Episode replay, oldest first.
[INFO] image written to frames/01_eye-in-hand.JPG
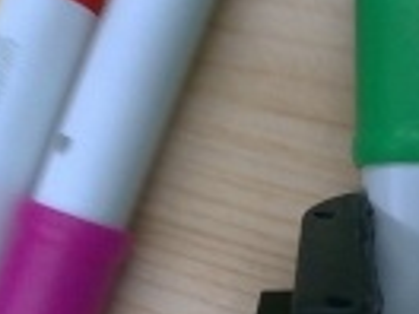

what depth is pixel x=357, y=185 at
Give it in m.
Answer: Approximately 0.114 m.
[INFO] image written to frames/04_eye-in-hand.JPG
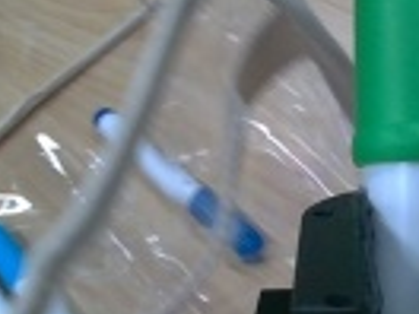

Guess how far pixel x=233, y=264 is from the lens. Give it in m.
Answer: Close to 0.353 m.
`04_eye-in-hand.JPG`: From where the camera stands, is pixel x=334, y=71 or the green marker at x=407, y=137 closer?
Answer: The green marker at x=407, y=137 is closer.
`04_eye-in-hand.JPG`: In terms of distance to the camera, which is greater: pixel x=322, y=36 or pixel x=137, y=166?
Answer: My answer is pixel x=137, y=166.
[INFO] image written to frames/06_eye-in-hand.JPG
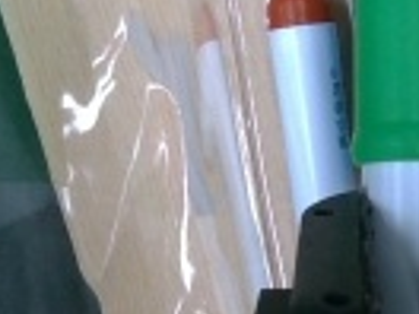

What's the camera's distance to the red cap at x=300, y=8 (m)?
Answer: I'd estimate 0.150 m.
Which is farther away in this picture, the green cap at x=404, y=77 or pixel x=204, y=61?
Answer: Pixel x=204, y=61 is farther.
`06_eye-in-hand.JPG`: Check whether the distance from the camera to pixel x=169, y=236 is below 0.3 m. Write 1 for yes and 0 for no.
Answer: 1
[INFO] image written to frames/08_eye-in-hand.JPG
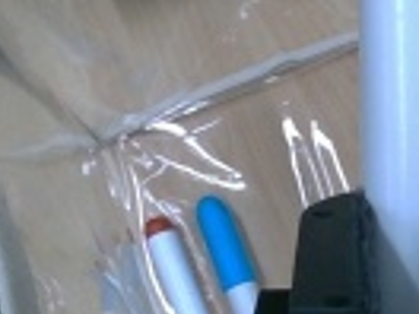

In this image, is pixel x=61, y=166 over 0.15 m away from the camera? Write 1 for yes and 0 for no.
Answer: 1
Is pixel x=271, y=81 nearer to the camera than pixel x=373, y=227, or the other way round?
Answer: Pixel x=373, y=227 is nearer the lens.
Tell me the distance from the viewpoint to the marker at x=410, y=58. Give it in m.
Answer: 0.101 m from the camera.
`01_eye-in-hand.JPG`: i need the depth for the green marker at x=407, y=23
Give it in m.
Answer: Roughly 0.083 m.
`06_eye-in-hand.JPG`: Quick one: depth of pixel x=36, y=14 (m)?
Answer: About 0.192 m.
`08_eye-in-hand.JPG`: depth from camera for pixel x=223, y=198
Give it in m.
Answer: 0.349 m.
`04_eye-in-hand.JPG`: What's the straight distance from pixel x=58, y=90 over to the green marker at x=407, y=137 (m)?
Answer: Around 0.377 m, point to point.
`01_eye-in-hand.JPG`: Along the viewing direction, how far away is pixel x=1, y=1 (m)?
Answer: I'd estimate 0.115 m.
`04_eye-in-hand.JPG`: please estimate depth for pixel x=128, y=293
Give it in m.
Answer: It's about 0.365 m away.
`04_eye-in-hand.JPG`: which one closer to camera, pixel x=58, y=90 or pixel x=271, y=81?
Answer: That would be pixel x=271, y=81.
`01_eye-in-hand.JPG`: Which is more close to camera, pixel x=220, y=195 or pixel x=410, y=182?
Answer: I'd say pixel x=410, y=182.
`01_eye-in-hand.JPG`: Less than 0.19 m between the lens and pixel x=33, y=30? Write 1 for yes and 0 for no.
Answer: 1
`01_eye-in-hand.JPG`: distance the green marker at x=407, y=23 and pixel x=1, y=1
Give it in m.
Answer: I get 0.064 m.
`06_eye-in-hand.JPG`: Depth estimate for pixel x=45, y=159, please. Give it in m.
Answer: It's roughly 0.199 m from the lens.
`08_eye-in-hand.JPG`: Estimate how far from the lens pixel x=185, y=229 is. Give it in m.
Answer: Its depth is about 0.348 m.
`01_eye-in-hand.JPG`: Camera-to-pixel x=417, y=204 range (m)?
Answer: Roughly 0.082 m.
